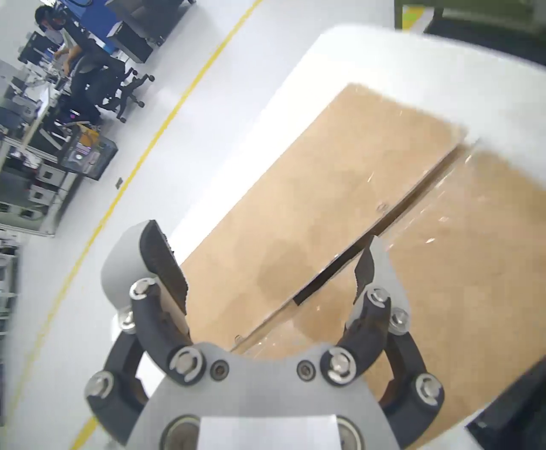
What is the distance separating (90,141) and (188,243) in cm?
249.4

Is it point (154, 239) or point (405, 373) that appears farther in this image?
point (154, 239)

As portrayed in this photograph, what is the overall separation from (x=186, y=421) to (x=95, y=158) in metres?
2.909

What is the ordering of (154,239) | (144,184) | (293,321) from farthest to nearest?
(144,184) → (293,321) → (154,239)

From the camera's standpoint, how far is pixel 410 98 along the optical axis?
1.059 feet

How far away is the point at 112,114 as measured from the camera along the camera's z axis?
8.470 ft

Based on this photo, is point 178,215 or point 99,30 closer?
point 178,215

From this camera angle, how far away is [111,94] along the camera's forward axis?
84.75 inches

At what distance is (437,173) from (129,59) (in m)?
4.254

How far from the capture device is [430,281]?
5.18 inches

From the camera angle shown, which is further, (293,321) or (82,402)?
(82,402)

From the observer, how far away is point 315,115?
0.401 meters

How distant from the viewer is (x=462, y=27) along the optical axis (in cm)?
73.7

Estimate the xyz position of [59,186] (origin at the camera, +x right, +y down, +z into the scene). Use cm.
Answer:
(-253.7, -50.2, 234.9)

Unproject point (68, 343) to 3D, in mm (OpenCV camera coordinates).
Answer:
(-1885, 1108, 1785)

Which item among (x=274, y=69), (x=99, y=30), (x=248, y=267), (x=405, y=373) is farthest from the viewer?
(x=99, y=30)

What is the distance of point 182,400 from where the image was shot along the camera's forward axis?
50mm

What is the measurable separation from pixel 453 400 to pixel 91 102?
3.208 m

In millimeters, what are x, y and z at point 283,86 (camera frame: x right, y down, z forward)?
(39, -324, 457)

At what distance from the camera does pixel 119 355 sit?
72mm

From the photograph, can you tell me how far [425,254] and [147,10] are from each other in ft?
11.758

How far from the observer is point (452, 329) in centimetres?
12.0

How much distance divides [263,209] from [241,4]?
105.46 inches
